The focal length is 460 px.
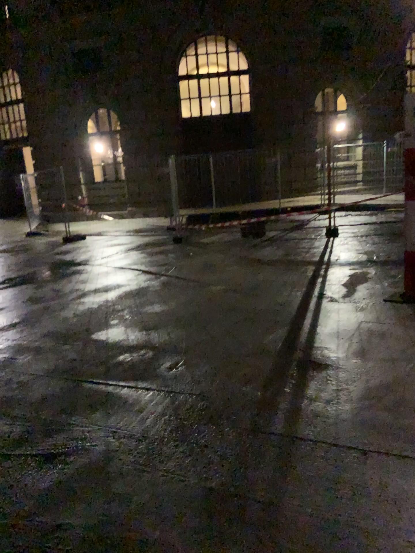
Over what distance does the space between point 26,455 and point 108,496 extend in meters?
0.61

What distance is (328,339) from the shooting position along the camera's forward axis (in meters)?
3.77

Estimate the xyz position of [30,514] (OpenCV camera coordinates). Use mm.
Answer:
(-757, 1047, 1979)

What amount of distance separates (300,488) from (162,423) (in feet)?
2.98

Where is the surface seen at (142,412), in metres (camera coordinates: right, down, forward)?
(-0.38, 0.85, 2.76)

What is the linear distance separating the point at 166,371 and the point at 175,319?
1273 mm

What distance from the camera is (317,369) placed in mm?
3256

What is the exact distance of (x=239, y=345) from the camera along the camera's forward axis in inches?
149

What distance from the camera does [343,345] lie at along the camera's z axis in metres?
3.63

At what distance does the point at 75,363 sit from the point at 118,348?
0.39m

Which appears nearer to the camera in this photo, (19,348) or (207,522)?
(207,522)

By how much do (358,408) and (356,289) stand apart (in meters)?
2.46

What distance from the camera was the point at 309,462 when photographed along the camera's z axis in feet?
7.21

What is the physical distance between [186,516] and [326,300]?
3208mm

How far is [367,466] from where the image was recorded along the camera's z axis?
6.99ft

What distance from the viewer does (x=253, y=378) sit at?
3191mm

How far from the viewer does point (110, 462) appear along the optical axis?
7.59ft

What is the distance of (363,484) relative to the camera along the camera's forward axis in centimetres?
201

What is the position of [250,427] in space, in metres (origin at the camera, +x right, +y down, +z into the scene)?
(0.24, 0.86, 2.53)
